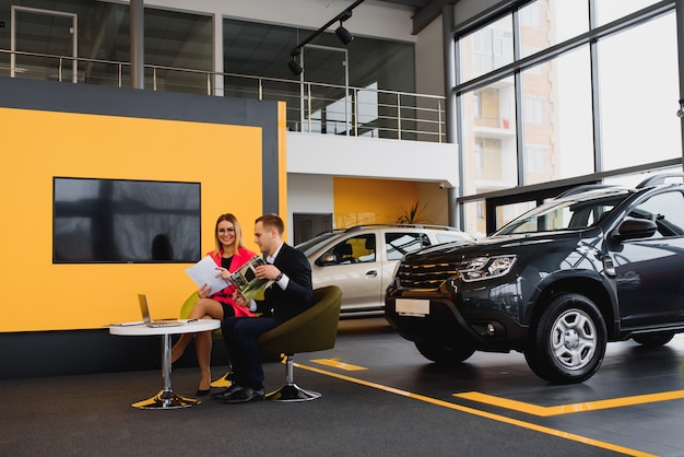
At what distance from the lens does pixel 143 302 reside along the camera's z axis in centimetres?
475

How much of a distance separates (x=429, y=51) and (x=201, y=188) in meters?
10.6

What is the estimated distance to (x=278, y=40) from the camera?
15.3 meters

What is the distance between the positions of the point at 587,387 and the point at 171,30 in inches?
457

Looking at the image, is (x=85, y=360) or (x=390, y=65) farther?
(x=390, y=65)

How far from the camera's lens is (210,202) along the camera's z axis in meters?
6.91

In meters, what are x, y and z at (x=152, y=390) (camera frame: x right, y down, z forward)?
(-1.42, 1.22, 5.46)

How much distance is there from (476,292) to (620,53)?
8.35 meters

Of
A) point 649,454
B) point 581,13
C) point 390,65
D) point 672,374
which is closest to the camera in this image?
point 649,454

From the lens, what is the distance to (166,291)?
668cm

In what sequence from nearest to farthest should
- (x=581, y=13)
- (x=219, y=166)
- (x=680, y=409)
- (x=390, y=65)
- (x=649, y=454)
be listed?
(x=649, y=454)
(x=680, y=409)
(x=219, y=166)
(x=581, y=13)
(x=390, y=65)

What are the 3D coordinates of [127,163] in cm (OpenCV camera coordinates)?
(-195, -59, 663)

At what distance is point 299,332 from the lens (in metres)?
4.75

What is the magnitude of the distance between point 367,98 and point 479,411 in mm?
12105

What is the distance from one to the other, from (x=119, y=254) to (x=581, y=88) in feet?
29.4

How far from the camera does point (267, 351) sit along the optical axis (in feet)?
15.7

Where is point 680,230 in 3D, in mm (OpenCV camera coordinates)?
(2706, 13, 5832)

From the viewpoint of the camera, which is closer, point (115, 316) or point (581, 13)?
point (115, 316)

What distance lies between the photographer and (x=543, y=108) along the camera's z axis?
1347cm

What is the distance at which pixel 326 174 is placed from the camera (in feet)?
44.3

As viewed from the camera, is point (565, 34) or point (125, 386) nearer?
point (125, 386)

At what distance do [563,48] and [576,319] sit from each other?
28.9 ft

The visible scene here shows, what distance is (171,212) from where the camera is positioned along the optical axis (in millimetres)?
6762
